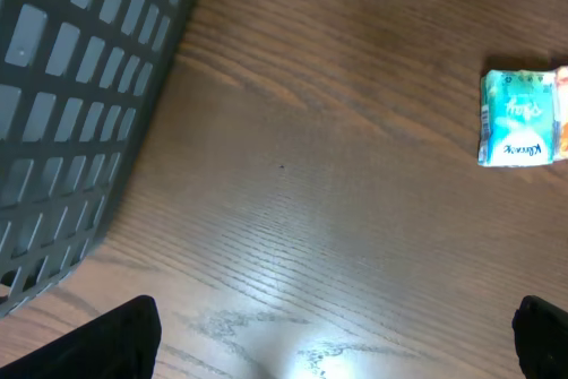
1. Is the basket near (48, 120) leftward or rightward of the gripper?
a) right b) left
b)
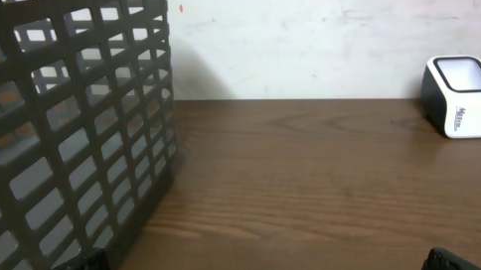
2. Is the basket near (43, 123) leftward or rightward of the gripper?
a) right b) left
b)
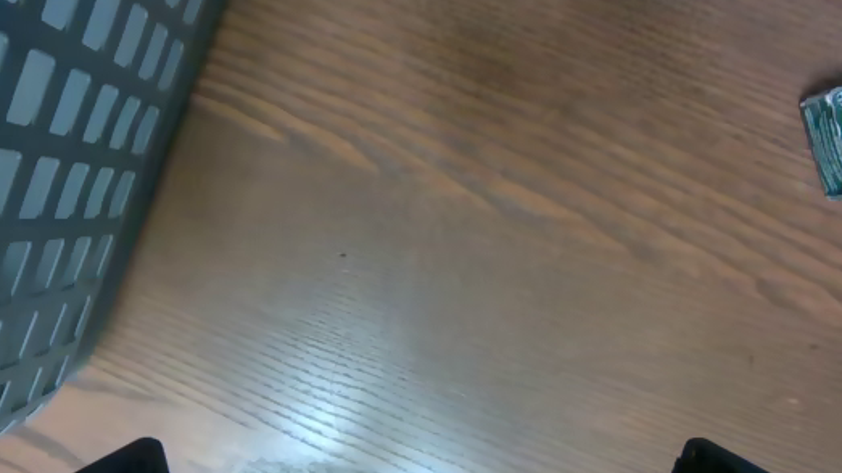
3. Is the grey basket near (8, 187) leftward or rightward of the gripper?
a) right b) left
b)
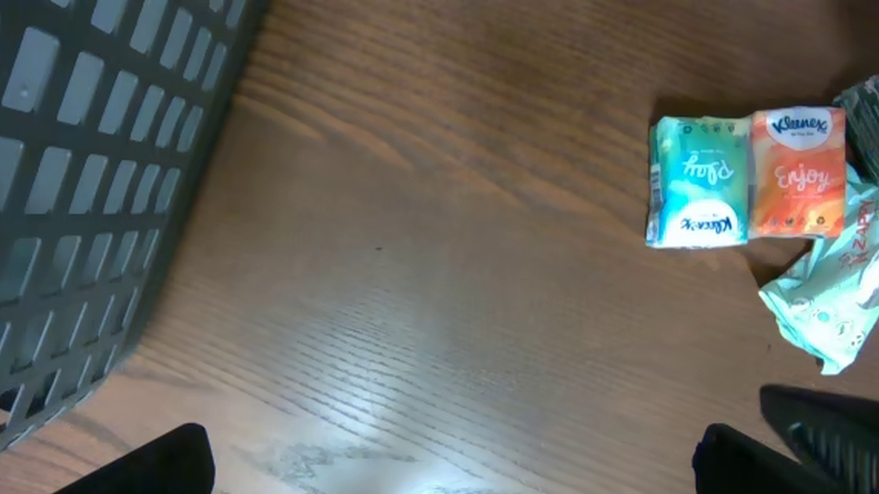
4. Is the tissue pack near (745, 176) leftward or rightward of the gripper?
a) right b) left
a)
